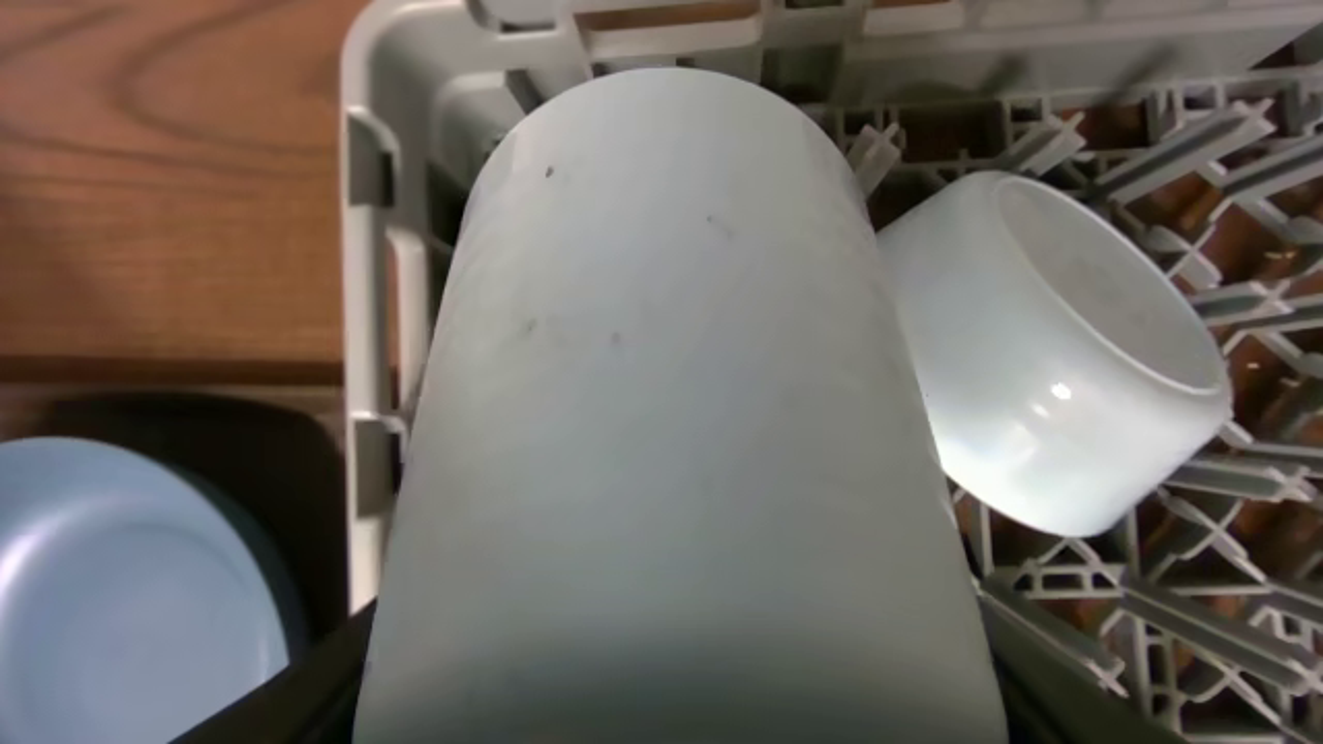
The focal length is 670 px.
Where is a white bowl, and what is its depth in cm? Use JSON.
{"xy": [1063, 350], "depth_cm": 16.3}
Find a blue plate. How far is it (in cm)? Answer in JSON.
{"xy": [149, 618], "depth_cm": 30.3}
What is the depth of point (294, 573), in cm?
28.9
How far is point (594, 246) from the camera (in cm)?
7.6
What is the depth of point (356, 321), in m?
0.202
